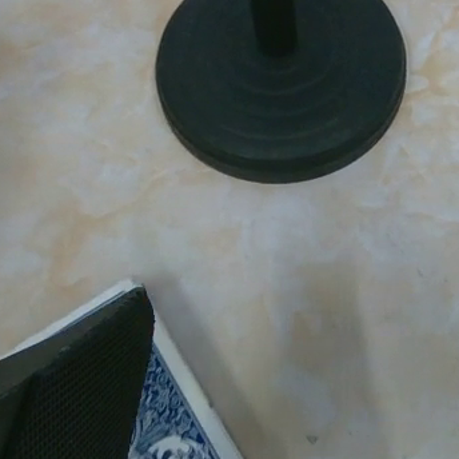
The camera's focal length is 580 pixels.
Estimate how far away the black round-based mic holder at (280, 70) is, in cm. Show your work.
Actual size ~ 10.8 cm
Edge pixels: (183, 0), (391, 123)
Size in pixels = sqrt((391 - 183)**2 + (123 - 0)**2) = 242 px
Distance = focal length * actual size / size in pixels = 580 * 10.8 / 242 = 25.9 cm
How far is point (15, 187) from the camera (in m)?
0.245
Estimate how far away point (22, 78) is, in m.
0.265
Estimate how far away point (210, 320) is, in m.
0.221
